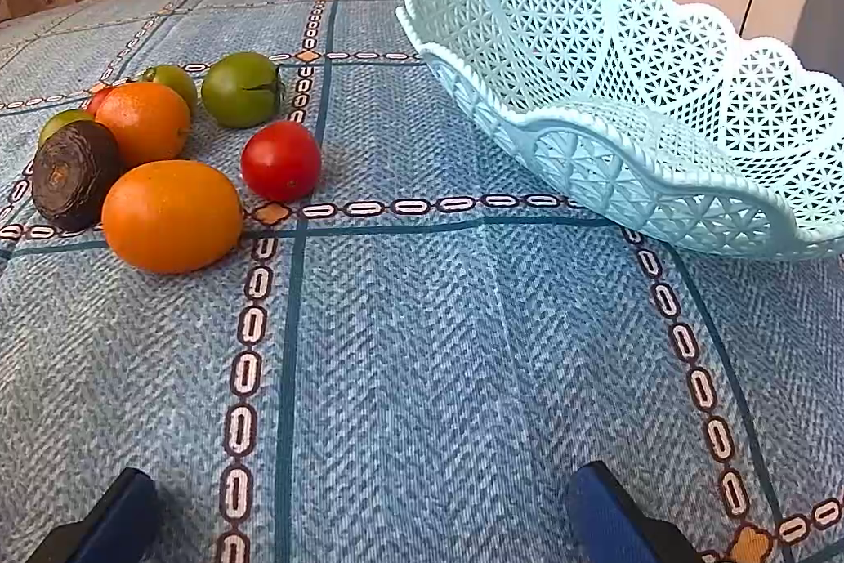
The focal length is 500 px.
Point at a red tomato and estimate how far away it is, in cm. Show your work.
Position in the image: (279, 158)
Edges: (241, 175), (318, 149)
Size in the image = √((318 − 241)² + (175 − 149)²) = 81 px
True size ≈ 2.7 cm
Distance = focal length × true size ÷ size in the image = 500 × 2.7 ÷ 81 = 16.7 cm
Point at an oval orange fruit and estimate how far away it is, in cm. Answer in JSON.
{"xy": [170, 217], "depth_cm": 13.3}
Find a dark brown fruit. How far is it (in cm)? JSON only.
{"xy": [79, 163], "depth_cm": 15.4}
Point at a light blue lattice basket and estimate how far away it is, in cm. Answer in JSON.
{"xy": [692, 133], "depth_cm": 19.3}
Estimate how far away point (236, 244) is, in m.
0.159
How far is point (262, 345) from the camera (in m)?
0.135
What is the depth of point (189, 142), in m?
0.199
